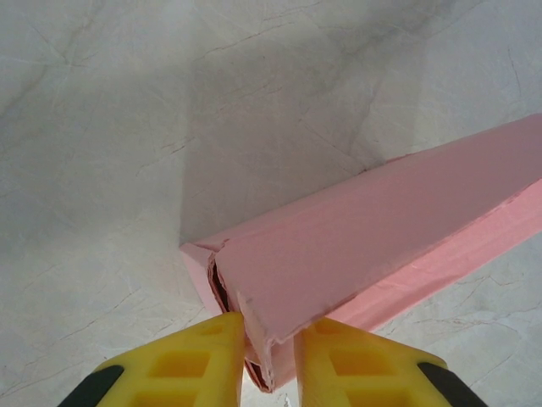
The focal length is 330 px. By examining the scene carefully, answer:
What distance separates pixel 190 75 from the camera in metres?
0.194

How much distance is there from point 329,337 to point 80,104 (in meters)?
0.171

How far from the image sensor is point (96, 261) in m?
0.172

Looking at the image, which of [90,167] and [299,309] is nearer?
[299,309]

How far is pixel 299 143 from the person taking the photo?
0.215m

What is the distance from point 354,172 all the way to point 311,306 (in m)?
0.172

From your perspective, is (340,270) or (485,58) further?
(485,58)

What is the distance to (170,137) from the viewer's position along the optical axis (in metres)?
0.188

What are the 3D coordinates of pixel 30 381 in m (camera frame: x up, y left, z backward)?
(-0.086, 0.114, -0.160)

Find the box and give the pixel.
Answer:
[364,246]

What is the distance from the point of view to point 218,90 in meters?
0.199

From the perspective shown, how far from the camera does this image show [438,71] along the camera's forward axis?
26.0 centimetres

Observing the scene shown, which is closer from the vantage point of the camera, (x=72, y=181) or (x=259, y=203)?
(x=72, y=181)

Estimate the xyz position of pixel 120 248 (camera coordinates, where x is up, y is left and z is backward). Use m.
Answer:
(-0.024, 0.078, -0.177)

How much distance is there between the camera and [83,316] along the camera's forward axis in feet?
0.554

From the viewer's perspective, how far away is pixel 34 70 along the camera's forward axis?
0.167 m

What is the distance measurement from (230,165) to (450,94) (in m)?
0.190

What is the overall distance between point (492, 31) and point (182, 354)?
1.150ft
